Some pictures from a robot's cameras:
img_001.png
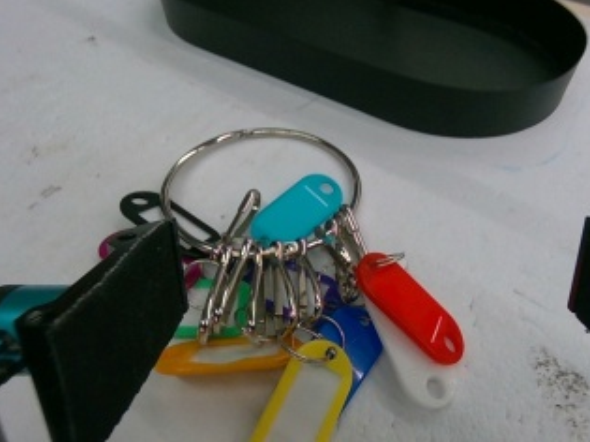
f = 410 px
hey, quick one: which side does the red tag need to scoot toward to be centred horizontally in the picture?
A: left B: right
A
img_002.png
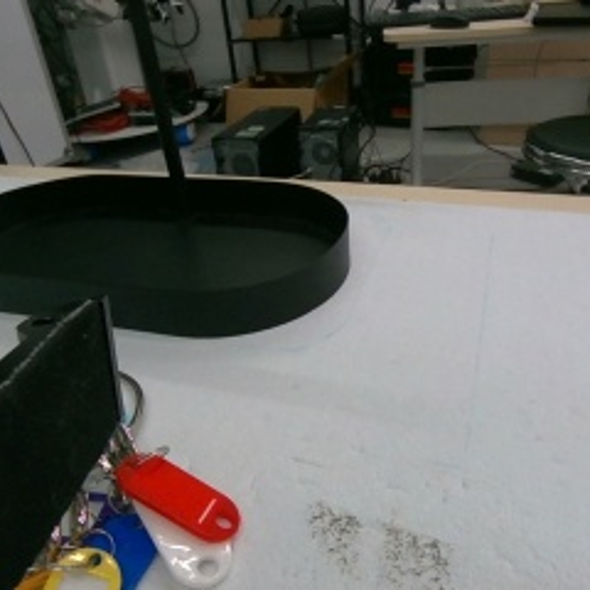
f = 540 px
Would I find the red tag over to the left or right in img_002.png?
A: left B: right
A
